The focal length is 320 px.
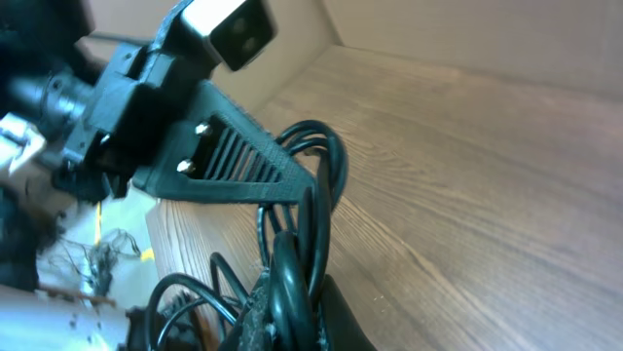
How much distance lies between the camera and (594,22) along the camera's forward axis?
433mm

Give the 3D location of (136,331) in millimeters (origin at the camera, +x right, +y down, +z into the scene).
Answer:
(-234, 214, 426)

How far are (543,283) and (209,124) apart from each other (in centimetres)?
42.6

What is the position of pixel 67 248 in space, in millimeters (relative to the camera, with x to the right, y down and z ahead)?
(-2164, 666, 2809)

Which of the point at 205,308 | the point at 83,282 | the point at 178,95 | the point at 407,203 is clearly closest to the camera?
the point at 178,95

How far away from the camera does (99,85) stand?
14.3 cm

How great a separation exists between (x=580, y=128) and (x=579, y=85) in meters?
0.087

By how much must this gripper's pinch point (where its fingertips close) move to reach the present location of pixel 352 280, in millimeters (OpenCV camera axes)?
(69, 132, 402)

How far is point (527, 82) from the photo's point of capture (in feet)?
1.873

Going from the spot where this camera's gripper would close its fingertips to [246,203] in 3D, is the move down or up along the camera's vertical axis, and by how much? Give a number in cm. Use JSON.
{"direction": "up", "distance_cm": 2.0}

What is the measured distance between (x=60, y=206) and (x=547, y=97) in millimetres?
4429

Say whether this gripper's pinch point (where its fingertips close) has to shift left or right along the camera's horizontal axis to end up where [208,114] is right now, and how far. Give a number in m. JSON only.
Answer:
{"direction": "left", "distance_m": 0.051}

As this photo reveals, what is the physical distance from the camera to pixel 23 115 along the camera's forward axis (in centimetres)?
18.2

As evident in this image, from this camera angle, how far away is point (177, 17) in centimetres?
17.3

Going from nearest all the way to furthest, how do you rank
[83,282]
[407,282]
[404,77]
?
[407,282], [404,77], [83,282]

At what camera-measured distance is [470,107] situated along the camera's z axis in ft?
1.963

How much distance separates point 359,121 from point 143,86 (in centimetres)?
62.6

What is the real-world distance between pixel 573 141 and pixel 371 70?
49.5 centimetres

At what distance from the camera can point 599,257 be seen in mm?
367

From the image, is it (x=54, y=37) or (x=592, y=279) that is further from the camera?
(x=592, y=279)

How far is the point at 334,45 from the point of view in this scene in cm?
103.8

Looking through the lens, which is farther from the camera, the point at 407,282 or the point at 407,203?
the point at 407,203

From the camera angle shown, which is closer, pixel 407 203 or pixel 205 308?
pixel 407 203

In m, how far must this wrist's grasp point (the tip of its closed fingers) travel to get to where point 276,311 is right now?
0.025

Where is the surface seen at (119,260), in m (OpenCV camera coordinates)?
(-1.498, 0.686, 2.478)

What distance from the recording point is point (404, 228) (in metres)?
0.509

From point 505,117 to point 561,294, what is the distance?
306 mm
